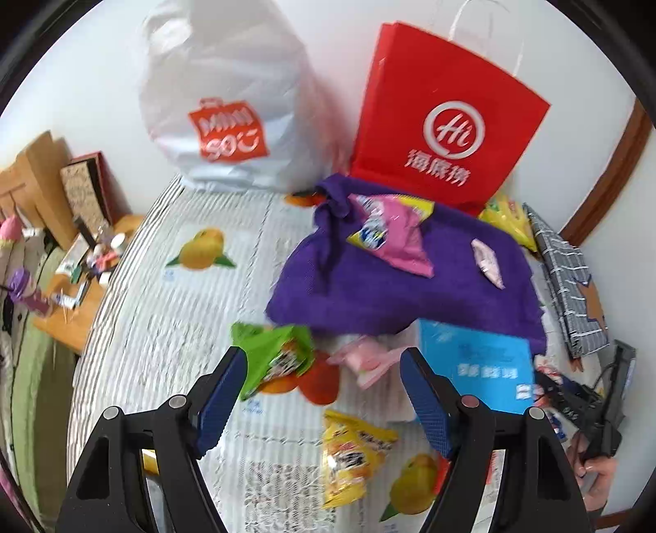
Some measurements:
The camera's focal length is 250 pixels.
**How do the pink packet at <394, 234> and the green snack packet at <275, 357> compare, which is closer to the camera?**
The green snack packet

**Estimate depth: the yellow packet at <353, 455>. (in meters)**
0.146 m

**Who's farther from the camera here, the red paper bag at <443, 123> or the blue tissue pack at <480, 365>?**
The red paper bag

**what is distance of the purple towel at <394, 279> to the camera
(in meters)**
0.287 m

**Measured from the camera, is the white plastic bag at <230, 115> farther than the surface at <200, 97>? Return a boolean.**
True

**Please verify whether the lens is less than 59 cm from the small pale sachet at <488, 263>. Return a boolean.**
True

